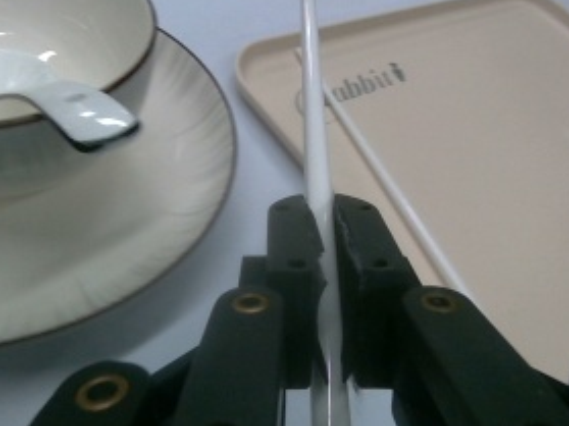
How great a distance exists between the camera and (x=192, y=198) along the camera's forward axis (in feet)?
0.62

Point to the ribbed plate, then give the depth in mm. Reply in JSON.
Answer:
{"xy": [151, 217], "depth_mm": 188}

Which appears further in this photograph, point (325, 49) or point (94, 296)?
point (325, 49)

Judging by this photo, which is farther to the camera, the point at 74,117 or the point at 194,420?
the point at 74,117

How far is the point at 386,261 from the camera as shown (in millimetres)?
80

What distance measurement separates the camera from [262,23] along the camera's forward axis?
301 mm

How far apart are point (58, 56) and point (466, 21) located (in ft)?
1.10

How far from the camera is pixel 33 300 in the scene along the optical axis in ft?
0.51

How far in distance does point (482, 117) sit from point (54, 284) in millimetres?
282

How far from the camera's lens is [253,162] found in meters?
0.23

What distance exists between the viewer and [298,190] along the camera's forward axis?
0.753 feet

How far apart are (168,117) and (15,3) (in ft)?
0.25

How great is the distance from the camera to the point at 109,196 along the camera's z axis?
18.9 centimetres

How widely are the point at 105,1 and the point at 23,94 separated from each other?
73mm

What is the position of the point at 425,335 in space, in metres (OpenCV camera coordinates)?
(0.019, 0.017, 0.062)

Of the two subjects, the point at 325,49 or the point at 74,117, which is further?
the point at 325,49

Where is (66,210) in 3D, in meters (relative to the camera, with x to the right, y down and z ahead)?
(-0.090, -0.001, 0.180)

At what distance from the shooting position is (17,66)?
17.9cm
